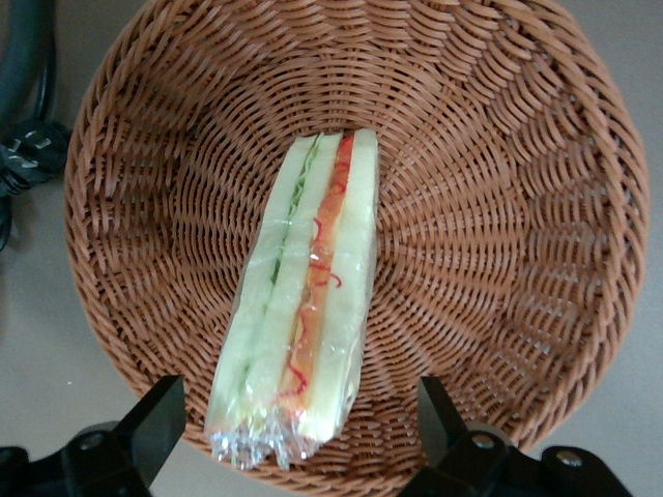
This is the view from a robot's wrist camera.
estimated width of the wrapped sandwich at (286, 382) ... 0.054 meters
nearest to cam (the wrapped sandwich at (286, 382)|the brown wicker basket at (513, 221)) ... the wrapped sandwich
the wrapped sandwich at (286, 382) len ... 0.153 meters
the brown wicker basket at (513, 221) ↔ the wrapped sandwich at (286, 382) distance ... 0.153 meters
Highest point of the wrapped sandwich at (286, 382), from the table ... 0.130 meters
